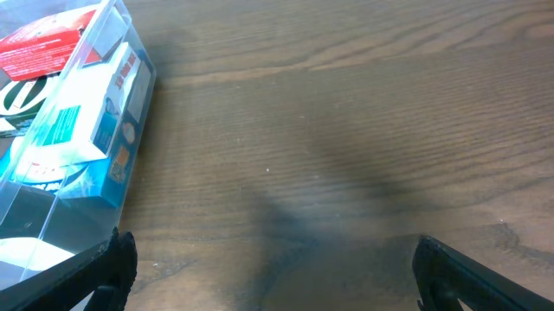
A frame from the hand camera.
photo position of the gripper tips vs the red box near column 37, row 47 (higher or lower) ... Lower.
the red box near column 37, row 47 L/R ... Left.
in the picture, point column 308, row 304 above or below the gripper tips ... Below.
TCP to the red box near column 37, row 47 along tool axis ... 0.169 m.
